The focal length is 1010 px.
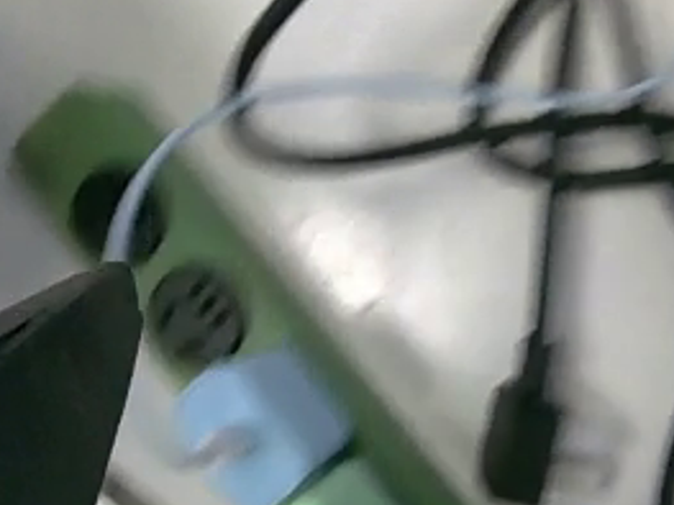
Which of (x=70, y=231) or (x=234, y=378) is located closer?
(x=234, y=378)

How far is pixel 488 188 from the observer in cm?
34.6

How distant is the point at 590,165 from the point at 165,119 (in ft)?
0.523

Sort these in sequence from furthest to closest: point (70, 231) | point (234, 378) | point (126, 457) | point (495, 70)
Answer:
point (126, 457) → point (70, 231) → point (495, 70) → point (234, 378)

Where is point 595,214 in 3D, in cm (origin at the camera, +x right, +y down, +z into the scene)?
(8.7, -1.3, 33.4)

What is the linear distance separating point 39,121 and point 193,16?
6.7 centimetres

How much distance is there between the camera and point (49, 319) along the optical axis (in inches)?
5.01

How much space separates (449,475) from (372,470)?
0.037 meters

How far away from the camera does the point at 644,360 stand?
0.332 meters

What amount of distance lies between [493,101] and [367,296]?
0.270ft

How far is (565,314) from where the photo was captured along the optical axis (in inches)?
13.37

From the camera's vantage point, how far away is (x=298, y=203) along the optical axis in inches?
14.55

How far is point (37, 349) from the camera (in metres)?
0.123

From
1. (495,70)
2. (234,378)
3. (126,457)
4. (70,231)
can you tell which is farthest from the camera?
(126,457)

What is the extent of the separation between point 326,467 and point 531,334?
7.8cm

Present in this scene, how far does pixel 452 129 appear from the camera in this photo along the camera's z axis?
0.348m

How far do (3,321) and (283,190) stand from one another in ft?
0.818

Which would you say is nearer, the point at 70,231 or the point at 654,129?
the point at 654,129

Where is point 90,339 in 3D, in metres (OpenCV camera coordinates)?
(-0.032, 0.011, 0.140)

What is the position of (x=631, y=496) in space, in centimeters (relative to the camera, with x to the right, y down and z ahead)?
(9.9, 8.1, 33.6)

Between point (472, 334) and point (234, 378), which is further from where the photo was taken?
point (472, 334)

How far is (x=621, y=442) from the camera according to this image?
33.6 centimetres

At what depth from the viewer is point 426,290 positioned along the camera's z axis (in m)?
0.356
